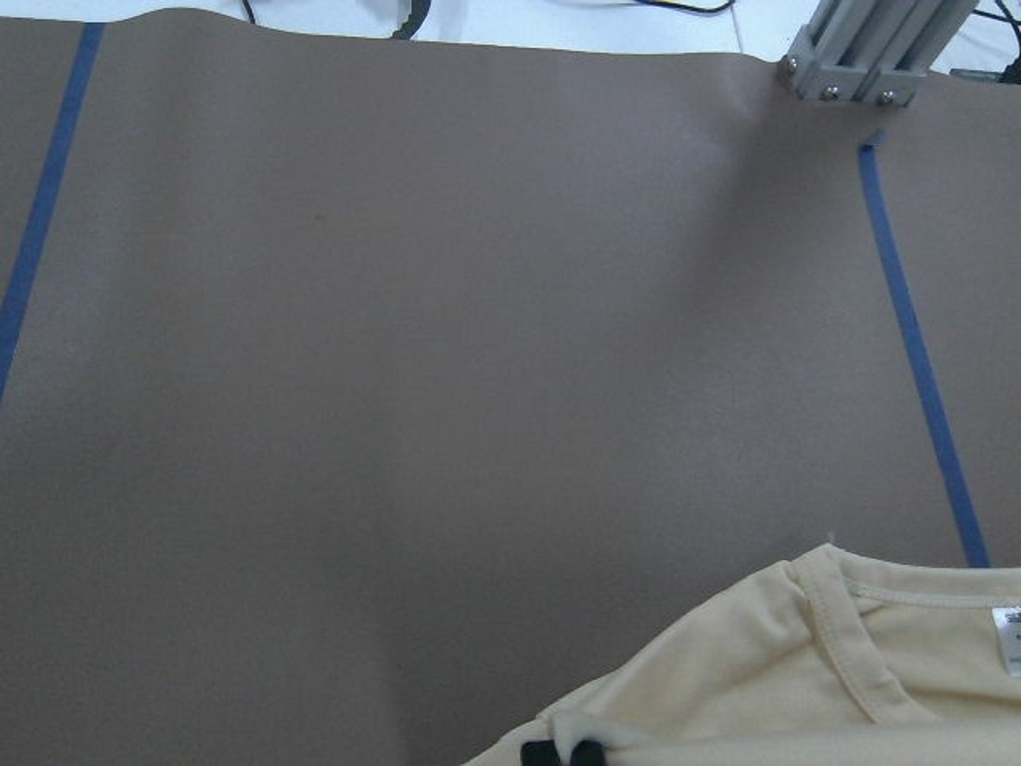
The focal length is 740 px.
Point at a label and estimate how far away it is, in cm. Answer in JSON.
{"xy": [1009, 618], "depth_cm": 29.5}
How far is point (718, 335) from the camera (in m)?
0.337
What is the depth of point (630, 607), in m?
0.283
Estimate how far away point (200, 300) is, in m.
0.316
